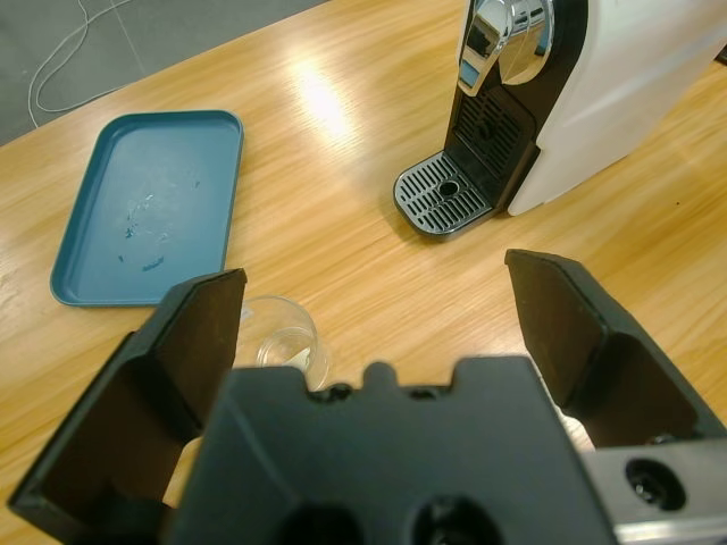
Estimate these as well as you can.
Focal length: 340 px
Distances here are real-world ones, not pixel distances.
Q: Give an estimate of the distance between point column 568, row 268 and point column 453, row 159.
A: 284 millimetres
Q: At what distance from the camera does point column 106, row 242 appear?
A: 353 millimetres
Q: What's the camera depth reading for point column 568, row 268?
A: 89 millimetres
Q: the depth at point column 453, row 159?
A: 341 millimetres
